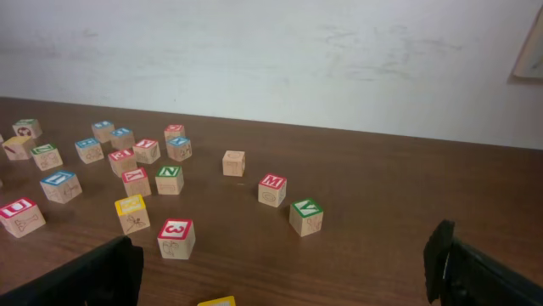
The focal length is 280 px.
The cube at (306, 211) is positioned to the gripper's right.
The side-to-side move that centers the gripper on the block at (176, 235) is 99 millimetres left.
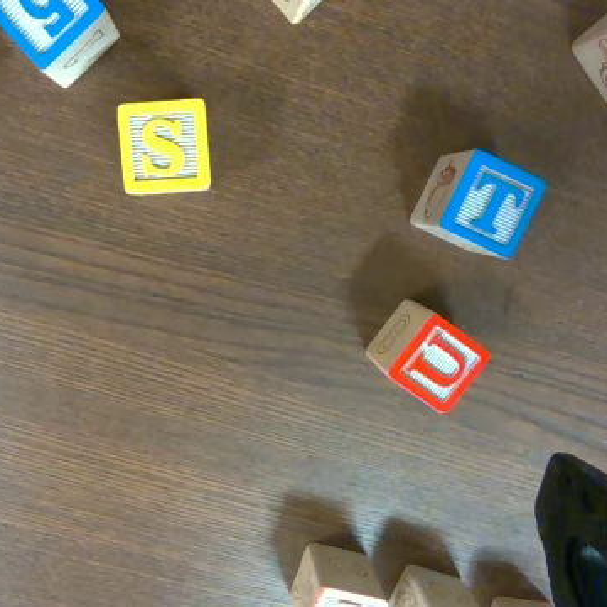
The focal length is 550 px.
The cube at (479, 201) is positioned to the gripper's right.
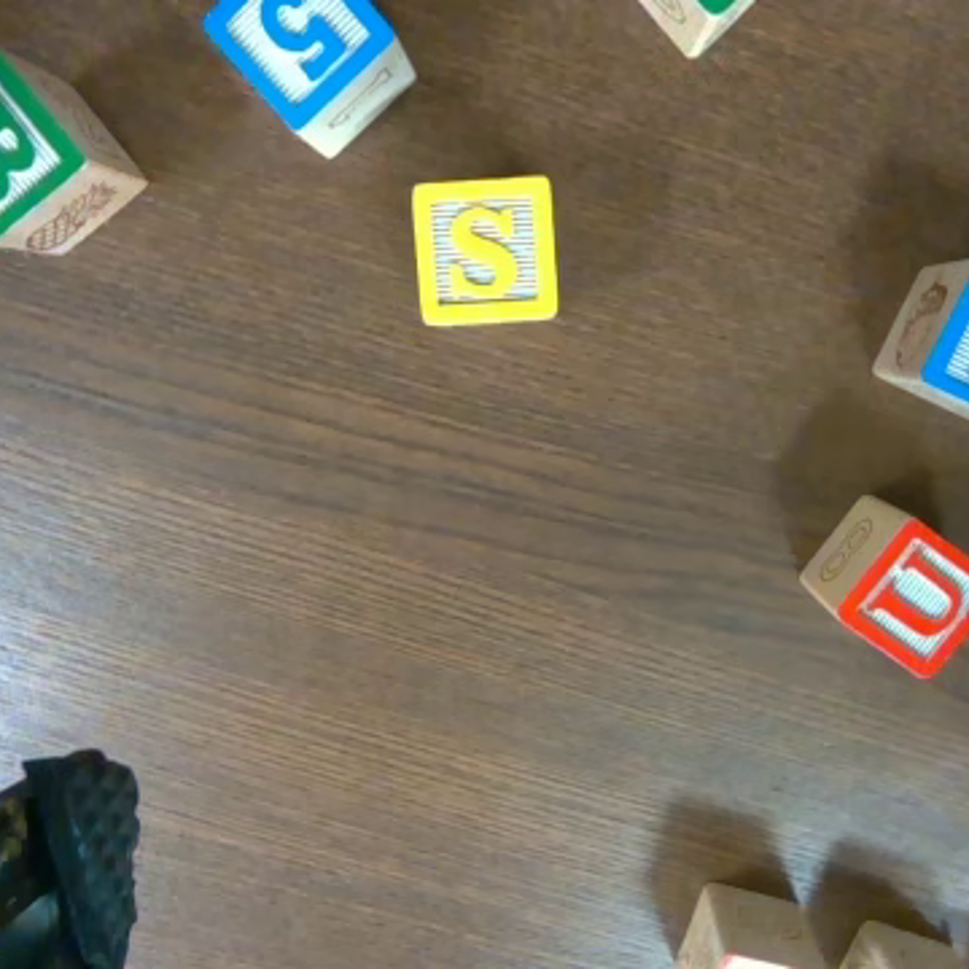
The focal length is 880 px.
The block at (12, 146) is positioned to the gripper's left.
